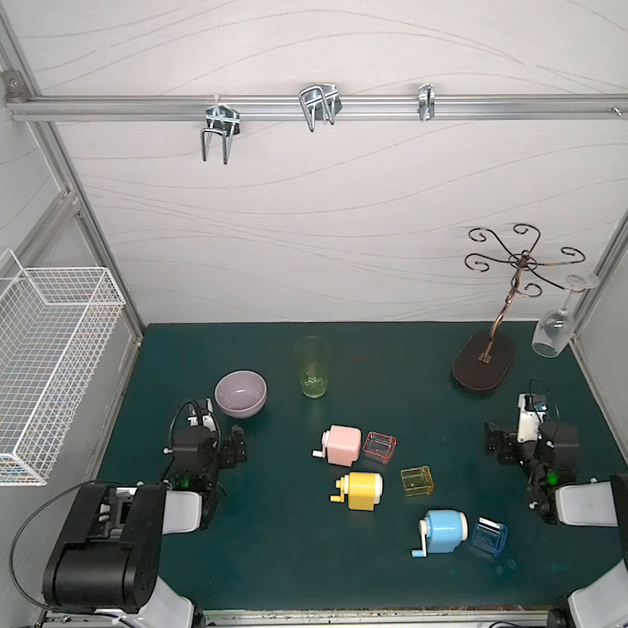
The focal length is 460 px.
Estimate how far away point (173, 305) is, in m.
1.22
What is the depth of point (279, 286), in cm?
121.2
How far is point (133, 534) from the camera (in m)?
0.48
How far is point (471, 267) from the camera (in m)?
0.89
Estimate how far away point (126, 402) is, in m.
1.08
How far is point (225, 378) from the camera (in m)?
1.03
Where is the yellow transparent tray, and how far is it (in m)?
(421, 478), 0.966 m
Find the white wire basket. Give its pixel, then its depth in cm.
(27, 350), 75.6 cm
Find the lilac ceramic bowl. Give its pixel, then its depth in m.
(242, 393), 1.047 m
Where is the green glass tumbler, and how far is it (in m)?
(313, 363), 1.002 m
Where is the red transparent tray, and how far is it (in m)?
(381, 450), 0.995 m
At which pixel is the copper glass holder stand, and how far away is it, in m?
(487, 358), 1.144 m
